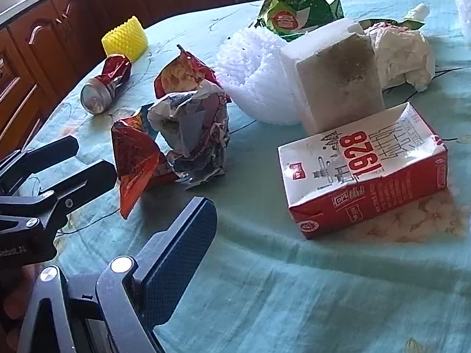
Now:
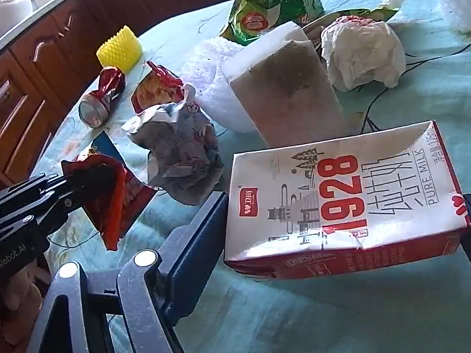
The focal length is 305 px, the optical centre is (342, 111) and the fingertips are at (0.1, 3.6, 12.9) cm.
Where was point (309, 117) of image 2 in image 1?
[358, 107]
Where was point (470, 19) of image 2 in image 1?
out of view
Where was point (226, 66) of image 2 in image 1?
[288, 50]
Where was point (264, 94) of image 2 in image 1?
[323, 80]
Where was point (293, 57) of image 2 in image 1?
[355, 47]
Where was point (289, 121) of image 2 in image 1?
[341, 109]
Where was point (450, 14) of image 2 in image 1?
out of view
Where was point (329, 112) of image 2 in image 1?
[374, 104]
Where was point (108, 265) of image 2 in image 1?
[112, 250]
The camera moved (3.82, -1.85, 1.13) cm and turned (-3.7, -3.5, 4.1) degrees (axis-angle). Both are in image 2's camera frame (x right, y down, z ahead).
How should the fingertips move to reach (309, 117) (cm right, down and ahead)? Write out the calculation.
Same point in image 1: (358, 107)
Lens distortion: small
Corrected for the turn = (358, 107) rotated by (3.7, 3.5, -4.1) degrees = (376, 85)
Shift in x = 376 - 309 = 67 px
Pixels from centre = 376 - 342 = 34 px
Depth = (focal length * move right - pixels from centre * move ahead) / shift = (305 * 3.82 - 34 * 1.13) / 67 = (1165.1 - 38.42) / 67 = 1126.68 / 67 = 16.8 cm
Right of the camera = (x - centre x) * depth / focal length = (309 - 342) * 16.8 / 305 = -1.8 cm
Down from the camera = (y - centre y) * depth / focal length = (117 - 111) * 16.8 / 305 = 0.3 cm
From the fingertips = (right, down, depth) - fingertips = (-1.8, 0.3, 16.8) - (0.1, 3.6, 12.9) = (-1.9, -3.3, 3.9) cm
Between the fingers? no
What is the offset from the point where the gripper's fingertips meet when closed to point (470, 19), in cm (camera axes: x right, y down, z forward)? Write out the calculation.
Same point in image 1: out of view, so can't triangulate
Estimated depth ~ 22.2 cm
Right of the camera ~ 10.2 cm
Down from the camera ~ -7.4 cm
From the fingertips = (right, down, depth) - fingertips = (10.2, -7.4, 22.2) - (0.1, 3.6, 12.9) = (10.1, -11.0, 9.3) cm
Between the fingers? no
